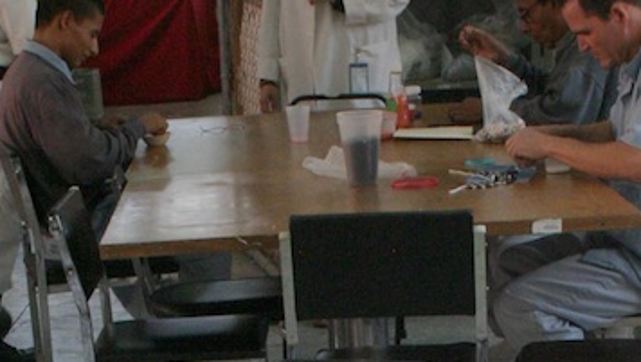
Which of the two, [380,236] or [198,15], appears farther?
[198,15]

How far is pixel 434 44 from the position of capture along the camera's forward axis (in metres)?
5.85

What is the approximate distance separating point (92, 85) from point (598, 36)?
12.0 ft

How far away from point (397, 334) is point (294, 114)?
2.59 feet

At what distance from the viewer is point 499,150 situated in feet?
12.8

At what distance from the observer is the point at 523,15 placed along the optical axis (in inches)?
176

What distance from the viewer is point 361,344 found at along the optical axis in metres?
3.55

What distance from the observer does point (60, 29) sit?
4.12 m

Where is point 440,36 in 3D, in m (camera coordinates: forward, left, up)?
(5.91, -0.50, 0.60)

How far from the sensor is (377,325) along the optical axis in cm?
358

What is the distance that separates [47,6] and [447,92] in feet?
7.33

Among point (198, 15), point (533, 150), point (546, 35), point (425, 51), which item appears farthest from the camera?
point (198, 15)

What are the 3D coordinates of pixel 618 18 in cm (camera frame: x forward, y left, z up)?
(346, -73, 40)

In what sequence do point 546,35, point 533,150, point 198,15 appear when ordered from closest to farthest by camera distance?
point 533,150
point 546,35
point 198,15

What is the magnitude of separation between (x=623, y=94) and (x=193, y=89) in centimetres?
593

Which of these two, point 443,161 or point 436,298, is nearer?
point 436,298

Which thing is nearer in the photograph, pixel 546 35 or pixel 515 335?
pixel 515 335

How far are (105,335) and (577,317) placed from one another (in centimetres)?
115

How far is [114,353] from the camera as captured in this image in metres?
3.37

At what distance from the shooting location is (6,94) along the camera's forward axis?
409cm

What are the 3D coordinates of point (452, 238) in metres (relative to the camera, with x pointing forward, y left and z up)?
(2.93, -0.27, -0.12)

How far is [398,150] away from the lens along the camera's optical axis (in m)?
3.98

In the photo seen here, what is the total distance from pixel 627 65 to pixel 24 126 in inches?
66.8
